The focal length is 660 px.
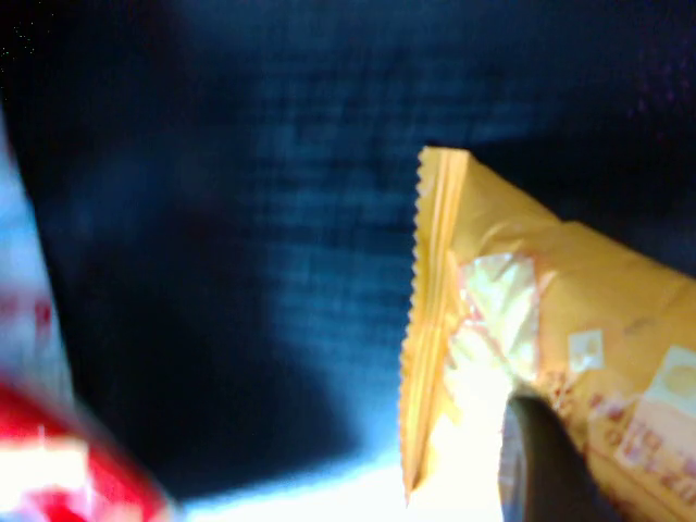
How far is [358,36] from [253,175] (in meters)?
0.04

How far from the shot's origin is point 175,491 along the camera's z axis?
0.580 feet

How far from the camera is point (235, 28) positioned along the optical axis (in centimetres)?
14.1

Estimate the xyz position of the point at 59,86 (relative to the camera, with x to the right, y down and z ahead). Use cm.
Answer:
(-6.6, -4.3, 15.3)

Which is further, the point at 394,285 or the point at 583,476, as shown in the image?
the point at 394,285

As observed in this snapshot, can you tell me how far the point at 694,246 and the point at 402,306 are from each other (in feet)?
0.20

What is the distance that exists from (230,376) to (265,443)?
0.064 feet

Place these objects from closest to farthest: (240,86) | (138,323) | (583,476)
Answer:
(583,476)
(240,86)
(138,323)

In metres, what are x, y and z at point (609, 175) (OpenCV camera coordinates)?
(0.052, -0.020, 0.131)

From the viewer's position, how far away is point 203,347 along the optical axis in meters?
0.16

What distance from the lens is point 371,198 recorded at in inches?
5.64

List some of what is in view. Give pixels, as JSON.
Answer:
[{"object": "packet", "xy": [566, 348]}]

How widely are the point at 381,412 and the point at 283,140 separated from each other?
6.7cm

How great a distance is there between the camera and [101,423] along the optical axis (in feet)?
0.58

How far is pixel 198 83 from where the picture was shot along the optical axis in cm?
14.6

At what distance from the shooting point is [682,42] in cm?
12.2

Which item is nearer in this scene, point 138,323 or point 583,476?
point 583,476

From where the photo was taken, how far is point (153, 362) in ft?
0.55
